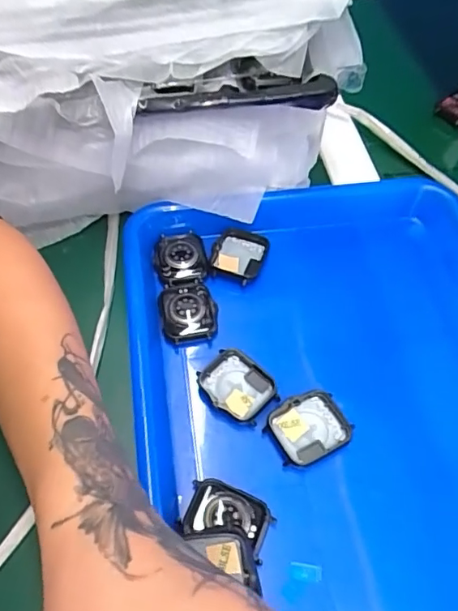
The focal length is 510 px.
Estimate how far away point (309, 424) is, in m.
0.299
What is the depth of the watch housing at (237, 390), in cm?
31.9
